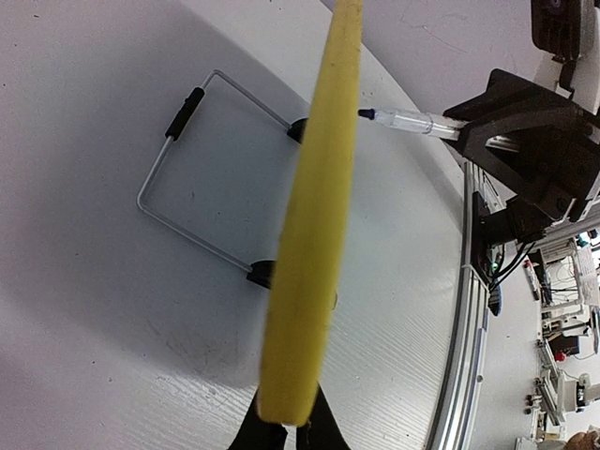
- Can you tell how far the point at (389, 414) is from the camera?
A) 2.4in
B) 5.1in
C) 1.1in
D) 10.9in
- D) 10.9in
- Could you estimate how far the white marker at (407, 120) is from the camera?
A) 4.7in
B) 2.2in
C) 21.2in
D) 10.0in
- A) 4.7in
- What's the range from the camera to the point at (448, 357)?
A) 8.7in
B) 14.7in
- B) 14.7in
